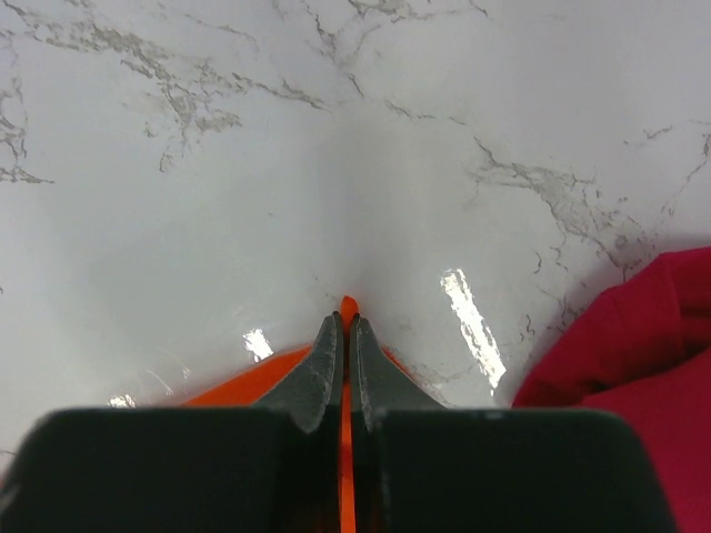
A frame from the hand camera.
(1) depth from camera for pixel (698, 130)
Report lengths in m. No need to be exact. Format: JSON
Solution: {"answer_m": 0.14}
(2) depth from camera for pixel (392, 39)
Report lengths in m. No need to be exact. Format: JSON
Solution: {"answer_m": 0.14}
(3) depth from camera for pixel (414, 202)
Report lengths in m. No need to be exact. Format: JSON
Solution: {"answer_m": 0.15}
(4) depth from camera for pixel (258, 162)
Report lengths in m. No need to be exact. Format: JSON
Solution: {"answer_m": 0.15}
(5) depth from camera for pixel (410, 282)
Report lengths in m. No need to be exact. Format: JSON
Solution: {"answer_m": 0.15}
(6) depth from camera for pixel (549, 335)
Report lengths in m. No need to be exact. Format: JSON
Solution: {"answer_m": 0.15}
